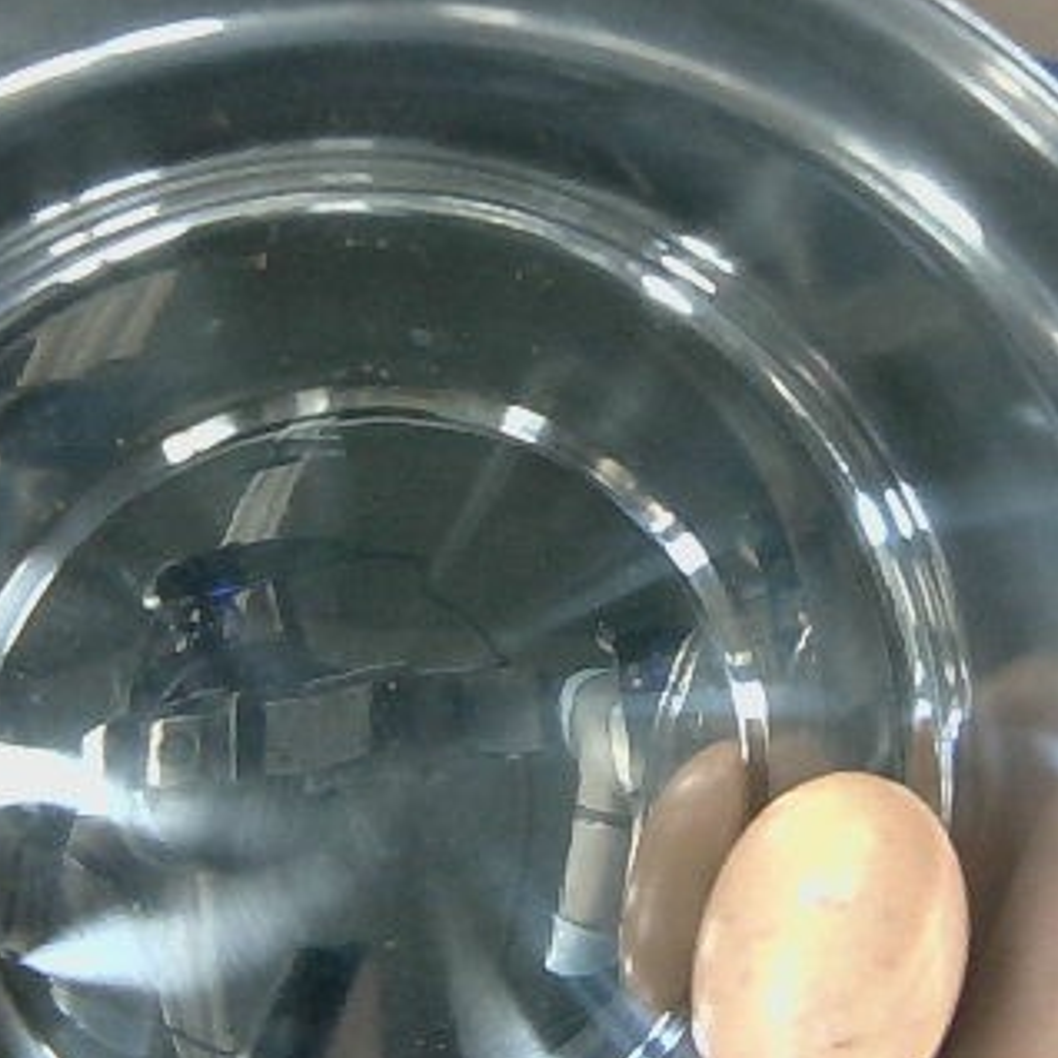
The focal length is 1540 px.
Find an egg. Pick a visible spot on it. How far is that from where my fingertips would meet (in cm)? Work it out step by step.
Where the fingertips would meet: at (766, 997), depth ~ 16.0 cm
Egg: at (833, 929), depth ~ 24.2 cm
Forward = object depth - fingertip depth = 24.2 - 16.0 = 8.2 cm
Right of the fingertips ~ 1.6 cm
Down from the fingertips ~ 1.9 cm
Distance = sqrt(forward**2 + right**2 + down**2) = sqrt(8.2**2 + 1.6**2 + 1.9**2) = 8.6 cm
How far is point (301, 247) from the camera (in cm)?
23.9
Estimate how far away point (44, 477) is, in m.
0.243
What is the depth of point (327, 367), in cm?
25.7
